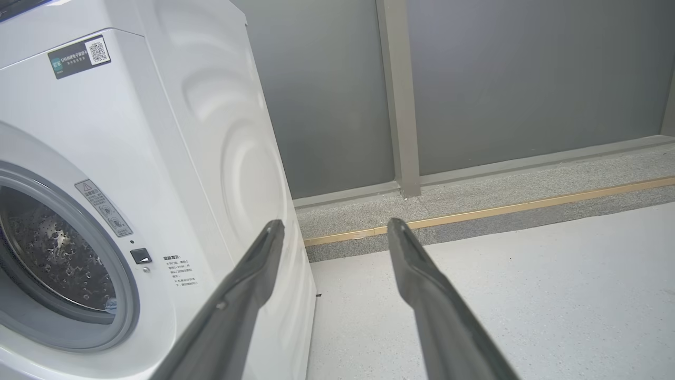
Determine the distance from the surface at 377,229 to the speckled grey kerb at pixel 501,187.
63.2 cm
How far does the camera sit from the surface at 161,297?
39.1 cm
